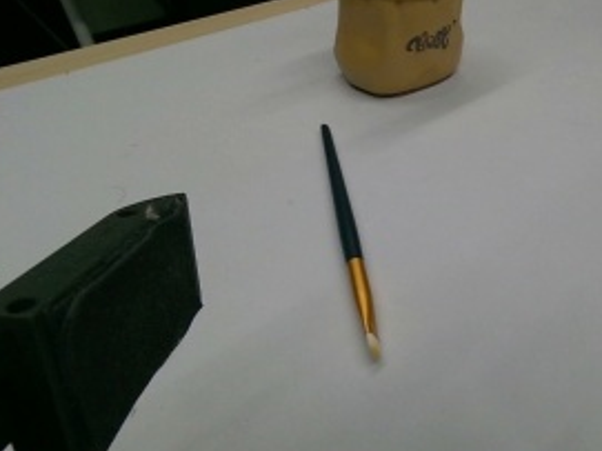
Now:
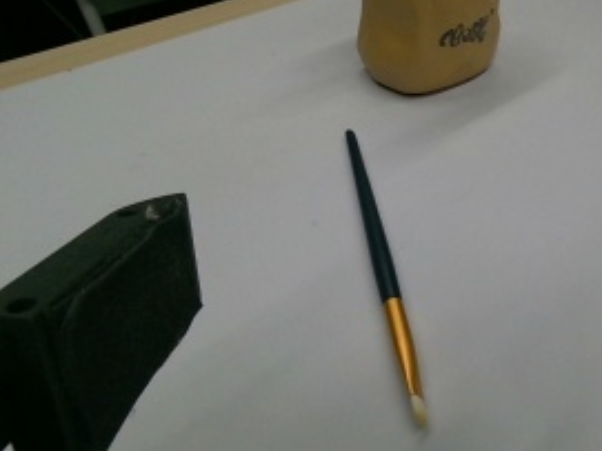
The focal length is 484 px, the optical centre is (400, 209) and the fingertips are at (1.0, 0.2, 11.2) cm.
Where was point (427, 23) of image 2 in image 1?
[395, 30]
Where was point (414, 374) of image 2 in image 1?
[370, 318]
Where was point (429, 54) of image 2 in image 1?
[397, 58]
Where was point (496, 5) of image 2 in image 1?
[458, 17]
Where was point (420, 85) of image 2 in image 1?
[390, 87]
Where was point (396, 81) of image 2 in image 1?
[368, 82]
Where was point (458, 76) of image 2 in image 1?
[425, 79]
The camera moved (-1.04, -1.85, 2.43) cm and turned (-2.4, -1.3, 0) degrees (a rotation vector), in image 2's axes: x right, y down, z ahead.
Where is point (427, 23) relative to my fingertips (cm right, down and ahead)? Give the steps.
Match in image 1: (395, 30)
Lens distortion: small
Corrected for the turn = (395, 30) rotated by (2.4, 1.3, 0) degrees = (406, 7)
Parallax in x = 406 - 427 = -21 px
Pixels from centre = 406 - 400 = 6 px
Depth = (focal length * move right - pixels from centre * move ahead) / parallax = (484 * (-1.04) - 6 * 2.43) / (-21) = (-503.36 - 14.58) / (-21) = -517.94 / (-21) = 24.7 cm
Right of the camera = (x - centre x) * depth / focal length = (427 - 400) * 24.7 / 484 = 1.4 cm
Down from the camera = (y - centre y) * depth / focal length = (23 - 209) * 24.7 / 484 = -9.5 cm
From the fingertips = (right, down, depth) - fingertips = (1.4, -9.5, 24.7) - (1.0, 0.2, 11.2) = (0.4, -9.7, 13.5) cm
Between the fingers? no
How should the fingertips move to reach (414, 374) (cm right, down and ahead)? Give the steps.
Match in image 1: (370, 318)
Lens distortion: small
Corrected for the turn = (370, 318) rotated by (2.4, 1.3, 0) degrees = (381, 297)
Parallax in y = 297 - 374 = -77 px
Pixels from centre = 297 - 209 = 88 px
Depth = (focal length * move down - pixels from centre * move ahead) / parallax = (484 * (-1.85) - 88 * 2.43) / (-77) = (-895.4 - 213.84) / (-77) = -1109.24 / (-77) = 14.4 cm
Right of the camera = (x - centre x) * depth / focal length = (414 - 400) * 14.4 / 484 = 0.4 cm
Down from the camera = (y - centre y) * depth / focal length = (374 - 209) * 14.4 / 484 = 4.9 cm
From the fingertips = (right, down, depth) - fingertips = (0.4, 4.9, 14.4) - (1.0, 0.2, 11.2) = (-0.6, 4.7, 3.2) cm
Between the fingers? no
